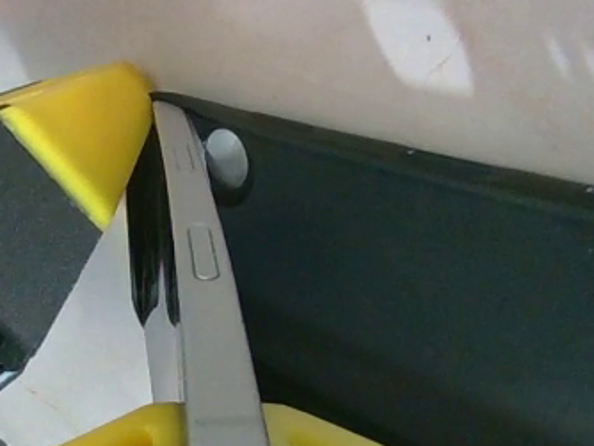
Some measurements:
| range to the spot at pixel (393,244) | 14 centimetres. |
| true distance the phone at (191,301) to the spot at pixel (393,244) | 6 centimetres. |
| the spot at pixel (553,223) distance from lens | 12 centimetres. |
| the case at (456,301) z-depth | 13 centimetres. |
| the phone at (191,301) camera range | 9 centimetres. |
